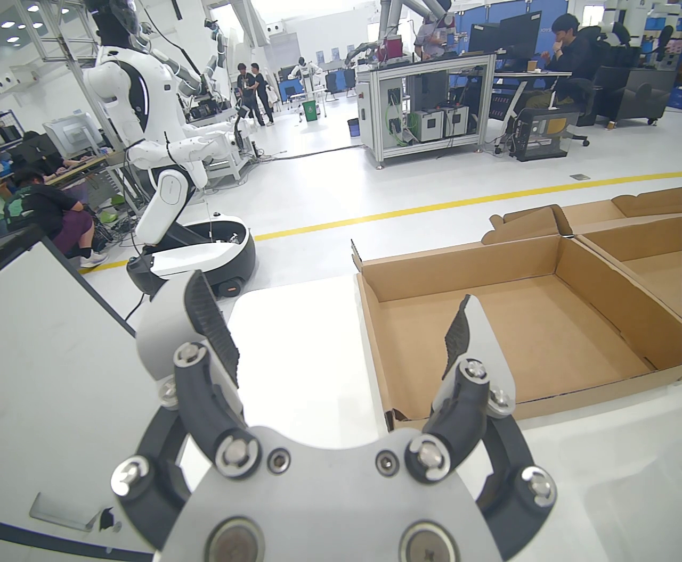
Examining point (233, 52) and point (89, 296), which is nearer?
point (89, 296)

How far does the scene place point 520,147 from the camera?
242.4cm

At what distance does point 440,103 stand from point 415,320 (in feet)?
11.378

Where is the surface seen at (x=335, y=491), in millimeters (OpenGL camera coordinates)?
(1, -47, -56)

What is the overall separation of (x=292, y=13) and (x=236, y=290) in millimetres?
5797

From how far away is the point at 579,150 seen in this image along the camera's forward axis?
2383 mm

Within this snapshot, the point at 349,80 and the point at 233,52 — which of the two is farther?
the point at 349,80

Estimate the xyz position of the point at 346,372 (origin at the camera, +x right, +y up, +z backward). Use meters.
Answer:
(0.020, -0.121, -0.347)

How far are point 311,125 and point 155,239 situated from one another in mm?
4590

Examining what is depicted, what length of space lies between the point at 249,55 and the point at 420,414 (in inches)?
244.58

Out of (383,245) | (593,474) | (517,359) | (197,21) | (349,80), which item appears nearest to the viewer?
(593,474)

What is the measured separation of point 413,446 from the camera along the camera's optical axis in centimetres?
6.1

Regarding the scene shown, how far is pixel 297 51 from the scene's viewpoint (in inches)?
192.18

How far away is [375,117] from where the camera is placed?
256.2 cm

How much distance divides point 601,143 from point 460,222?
7.654 ft

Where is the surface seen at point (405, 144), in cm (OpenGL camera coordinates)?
(82.0, 156.3, -280.0)

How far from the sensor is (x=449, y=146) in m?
2.729

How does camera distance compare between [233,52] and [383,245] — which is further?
[233,52]

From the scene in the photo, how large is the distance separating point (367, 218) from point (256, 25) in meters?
4.898

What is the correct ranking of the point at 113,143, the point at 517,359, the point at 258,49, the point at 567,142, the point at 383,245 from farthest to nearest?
the point at 258,49
the point at 113,143
the point at 567,142
the point at 383,245
the point at 517,359

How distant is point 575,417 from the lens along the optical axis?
24.3 centimetres

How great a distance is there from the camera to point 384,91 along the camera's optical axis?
246.7cm

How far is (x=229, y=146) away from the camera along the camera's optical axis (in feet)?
3.429
